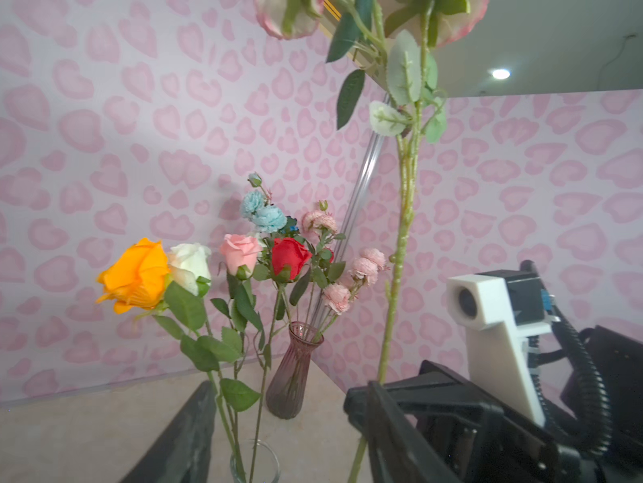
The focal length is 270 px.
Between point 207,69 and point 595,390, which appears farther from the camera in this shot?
point 207,69

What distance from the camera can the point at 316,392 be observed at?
33.40 inches

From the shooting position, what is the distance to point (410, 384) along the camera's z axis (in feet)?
0.651

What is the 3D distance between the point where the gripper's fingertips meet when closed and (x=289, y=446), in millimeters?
669

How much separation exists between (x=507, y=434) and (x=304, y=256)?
0.260 meters

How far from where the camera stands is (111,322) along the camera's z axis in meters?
0.559

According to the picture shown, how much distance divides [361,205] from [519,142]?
452 mm

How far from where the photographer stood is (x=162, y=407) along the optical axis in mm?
575

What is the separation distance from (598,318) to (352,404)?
711 mm

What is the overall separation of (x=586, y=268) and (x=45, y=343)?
3.744 ft

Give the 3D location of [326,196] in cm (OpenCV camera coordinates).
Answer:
(1.0, -14.3, 92.7)

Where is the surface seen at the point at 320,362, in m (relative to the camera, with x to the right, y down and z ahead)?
(-0.011, 0.437, 1.052)

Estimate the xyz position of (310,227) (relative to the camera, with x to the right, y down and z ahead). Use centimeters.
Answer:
(-4.3, -4.1, 86.2)

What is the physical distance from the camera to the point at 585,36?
5.280 ft

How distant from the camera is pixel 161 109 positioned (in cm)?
52.6

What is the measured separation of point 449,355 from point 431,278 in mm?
198

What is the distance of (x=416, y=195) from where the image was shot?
89.4 cm

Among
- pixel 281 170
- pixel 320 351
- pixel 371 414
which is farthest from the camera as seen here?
pixel 320 351

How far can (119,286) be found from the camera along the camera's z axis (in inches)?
8.49

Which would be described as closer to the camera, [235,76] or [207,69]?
[207,69]

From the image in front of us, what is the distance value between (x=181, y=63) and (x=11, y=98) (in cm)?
28.9

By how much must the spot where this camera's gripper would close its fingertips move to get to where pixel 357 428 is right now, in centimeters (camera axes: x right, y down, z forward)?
(3.5, 6.1, 8.4)

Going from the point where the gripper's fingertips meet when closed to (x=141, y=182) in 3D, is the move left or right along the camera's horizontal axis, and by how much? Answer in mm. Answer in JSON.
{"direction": "left", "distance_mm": 373}

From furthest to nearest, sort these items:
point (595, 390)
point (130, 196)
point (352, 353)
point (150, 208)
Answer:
point (352, 353) > point (150, 208) > point (130, 196) > point (595, 390)

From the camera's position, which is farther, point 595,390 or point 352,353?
point 352,353

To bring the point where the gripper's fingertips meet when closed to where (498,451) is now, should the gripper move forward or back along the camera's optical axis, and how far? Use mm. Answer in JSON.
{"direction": "forward", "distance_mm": 84}

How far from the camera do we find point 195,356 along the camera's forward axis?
0.269 m
